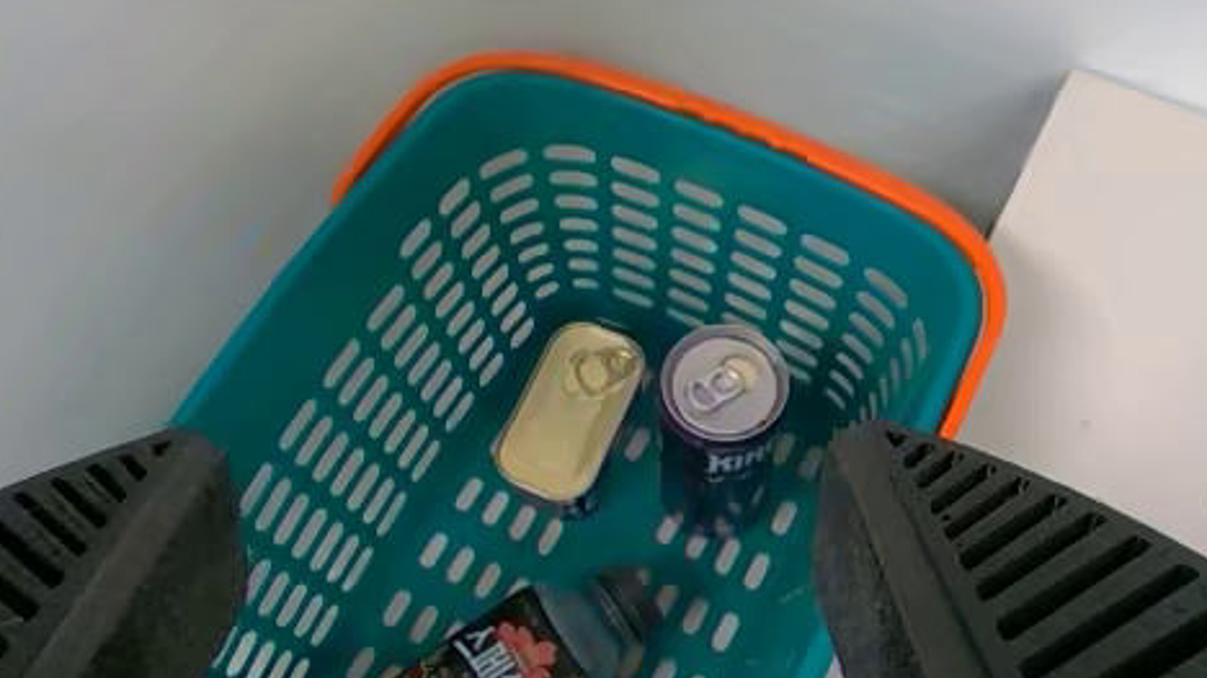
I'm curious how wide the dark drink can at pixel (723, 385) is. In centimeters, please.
That'd be about 4.8 centimeters.

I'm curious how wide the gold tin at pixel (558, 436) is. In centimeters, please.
That'd be about 5.4 centimeters.

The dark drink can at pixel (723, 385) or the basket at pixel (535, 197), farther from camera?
It would be the basket.

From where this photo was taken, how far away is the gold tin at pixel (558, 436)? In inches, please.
Somewhere near 21.1 inches.

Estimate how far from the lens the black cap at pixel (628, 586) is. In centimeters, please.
Estimated at 50.6 centimeters.

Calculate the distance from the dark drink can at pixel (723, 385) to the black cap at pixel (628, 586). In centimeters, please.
Looks like 13.2 centimeters.

